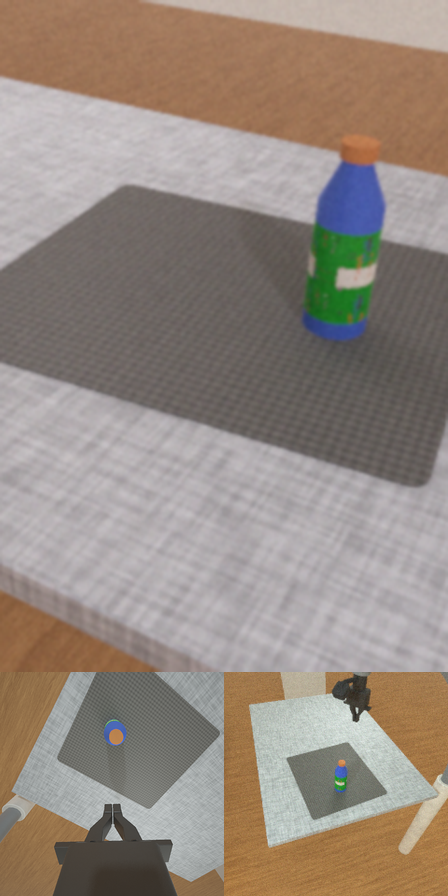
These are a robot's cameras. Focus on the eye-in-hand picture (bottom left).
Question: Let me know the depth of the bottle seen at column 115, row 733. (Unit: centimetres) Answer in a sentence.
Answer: The distance between the camera and the bottle seen at column 115, row 733 comes out to 28.6 centimetres.

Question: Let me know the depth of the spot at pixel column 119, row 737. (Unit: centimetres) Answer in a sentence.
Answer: The distance between the camera and the spot at pixel column 119, row 737 comes out to 29.0 centimetres.

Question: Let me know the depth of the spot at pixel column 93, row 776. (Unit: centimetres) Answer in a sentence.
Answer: The distance between the camera and the spot at pixel column 93, row 776 comes out to 50.9 centimetres.

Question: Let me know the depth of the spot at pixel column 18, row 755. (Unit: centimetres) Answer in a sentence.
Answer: The distance between the camera and the spot at pixel column 18, row 755 comes out to 121.2 centimetres.

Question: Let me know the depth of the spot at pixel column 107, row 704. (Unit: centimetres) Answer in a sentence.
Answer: The distance between the camera and the spot at pixel column 107, row 704 comes out to 40.2 centimetres.

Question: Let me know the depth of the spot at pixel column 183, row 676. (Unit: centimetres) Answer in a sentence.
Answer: The distance between the camera and the spot at pixel column 183, row 676 comes out to 37.8 centimetres.

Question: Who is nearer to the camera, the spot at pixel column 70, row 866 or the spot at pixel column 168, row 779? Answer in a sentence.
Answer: Looking at the spot at pixel column 70, row 866 and the spot at pixel column 168, row 779, the camera sits closer to the spot at pixel column 70, row 866.

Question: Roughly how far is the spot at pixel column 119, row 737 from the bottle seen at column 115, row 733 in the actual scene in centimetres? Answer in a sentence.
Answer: The 3D distance between the spot at pixel column 119, row 737 and the bottle seen at column 115, row 733 comes to 1.2 centimetres.

